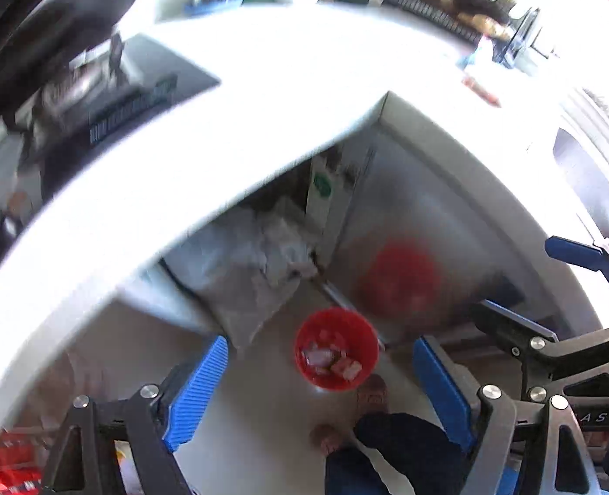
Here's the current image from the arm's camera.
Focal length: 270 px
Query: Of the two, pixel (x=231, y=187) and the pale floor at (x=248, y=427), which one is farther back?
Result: The pale floor at (x=248, y=427) lies farther out.
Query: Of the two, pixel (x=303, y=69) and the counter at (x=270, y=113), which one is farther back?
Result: Pixel (x=303, y=69) lies farther out.
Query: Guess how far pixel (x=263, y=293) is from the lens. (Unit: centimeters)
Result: Depth: 75.3 centimeters.
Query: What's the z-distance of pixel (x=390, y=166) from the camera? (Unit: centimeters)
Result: Approximately 31.3 centimeters.
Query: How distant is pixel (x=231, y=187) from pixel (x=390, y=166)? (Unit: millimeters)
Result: About 205 millimeters, straight-line.
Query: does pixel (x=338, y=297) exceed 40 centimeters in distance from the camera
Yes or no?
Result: Yes.
